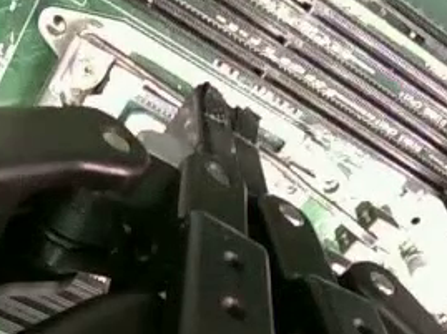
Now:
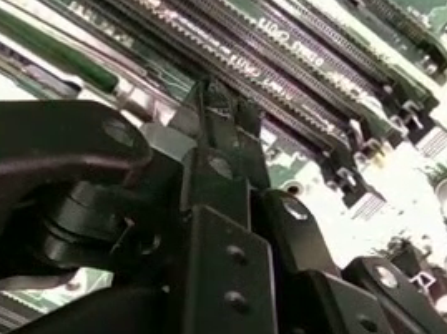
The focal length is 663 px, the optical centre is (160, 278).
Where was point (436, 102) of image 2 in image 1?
out of view
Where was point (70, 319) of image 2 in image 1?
on the gripper
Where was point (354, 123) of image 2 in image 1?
out of view
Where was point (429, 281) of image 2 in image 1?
out of view
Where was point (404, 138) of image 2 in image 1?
out of view
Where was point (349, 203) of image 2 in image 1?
out of view
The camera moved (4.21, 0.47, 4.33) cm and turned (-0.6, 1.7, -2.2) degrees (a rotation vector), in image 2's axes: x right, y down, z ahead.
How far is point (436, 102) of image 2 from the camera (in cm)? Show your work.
Match in image 1: out of view, so can't triangulate
Depth by eye: about 13.8 cm
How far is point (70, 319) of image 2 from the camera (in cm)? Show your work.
Match in image 1: it moves with the camera, so can't triangulate
Depth by eye: about 8.4 cm
